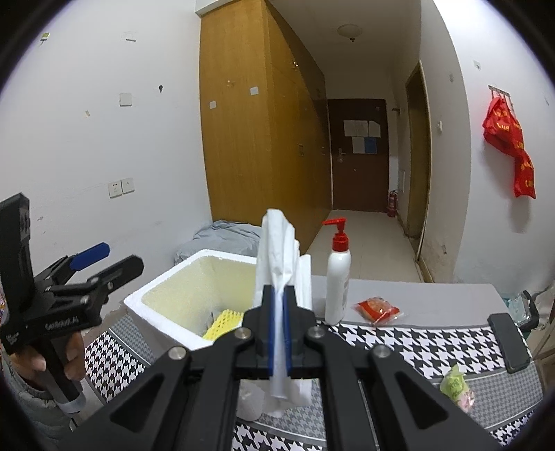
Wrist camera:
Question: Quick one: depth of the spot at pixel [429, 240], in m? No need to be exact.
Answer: Around 1.57 m

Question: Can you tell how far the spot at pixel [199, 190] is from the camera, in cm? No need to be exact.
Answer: Around 155 cm

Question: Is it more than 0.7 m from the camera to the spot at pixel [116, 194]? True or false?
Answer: True

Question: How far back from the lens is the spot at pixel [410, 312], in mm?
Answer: Around 363 mm

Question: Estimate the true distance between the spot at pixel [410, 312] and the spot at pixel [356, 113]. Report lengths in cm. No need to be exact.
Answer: Around 368 cm

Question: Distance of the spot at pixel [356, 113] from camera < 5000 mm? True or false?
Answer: True

